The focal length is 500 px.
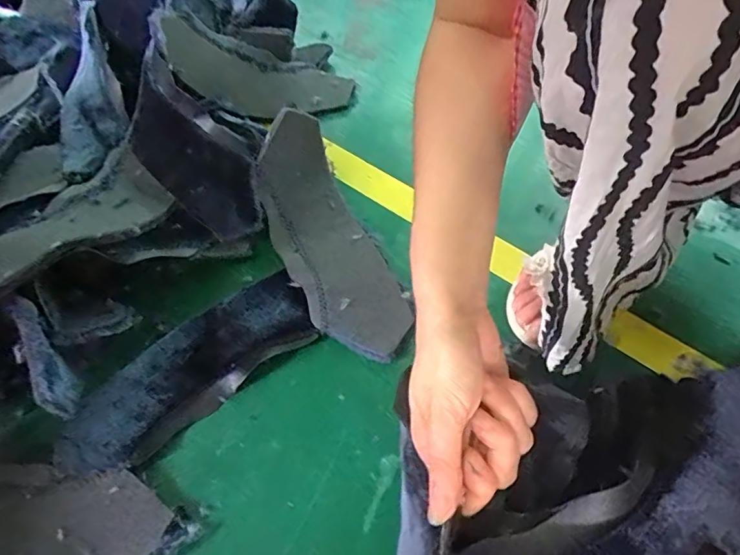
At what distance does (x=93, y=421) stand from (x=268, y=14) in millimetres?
547

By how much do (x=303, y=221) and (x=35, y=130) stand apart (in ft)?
1.158

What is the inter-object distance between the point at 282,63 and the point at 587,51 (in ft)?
2.035

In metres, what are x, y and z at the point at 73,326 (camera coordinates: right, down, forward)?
(-0.270, 0.044, 0.454)

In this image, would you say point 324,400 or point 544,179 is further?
point 544,179

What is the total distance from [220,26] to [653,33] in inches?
24.50

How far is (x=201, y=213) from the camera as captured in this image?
559 millimetres

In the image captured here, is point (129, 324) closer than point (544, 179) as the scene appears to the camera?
Yes

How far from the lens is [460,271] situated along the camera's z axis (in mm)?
310

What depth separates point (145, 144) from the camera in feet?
1.833

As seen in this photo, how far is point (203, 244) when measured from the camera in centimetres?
55.4

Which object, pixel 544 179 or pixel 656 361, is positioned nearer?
pixel 656 361

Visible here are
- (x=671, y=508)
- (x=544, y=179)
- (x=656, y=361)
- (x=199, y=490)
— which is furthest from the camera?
(x=544, y=179)

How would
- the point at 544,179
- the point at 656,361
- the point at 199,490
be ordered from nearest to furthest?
the point at 199,490
the point at 656,361
the point at 544,179

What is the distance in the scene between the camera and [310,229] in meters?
0.593

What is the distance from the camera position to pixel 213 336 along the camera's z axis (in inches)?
20.75

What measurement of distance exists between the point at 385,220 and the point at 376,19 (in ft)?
1.629

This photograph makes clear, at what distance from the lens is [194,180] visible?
0.557m

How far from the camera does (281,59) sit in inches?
29.17

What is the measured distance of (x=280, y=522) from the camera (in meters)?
0.436

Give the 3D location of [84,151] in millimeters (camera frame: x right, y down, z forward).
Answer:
(-326, -143, 568)

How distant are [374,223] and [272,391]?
0.234 meters

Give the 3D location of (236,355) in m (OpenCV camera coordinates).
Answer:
(-0.138, 0.081, 0.513)
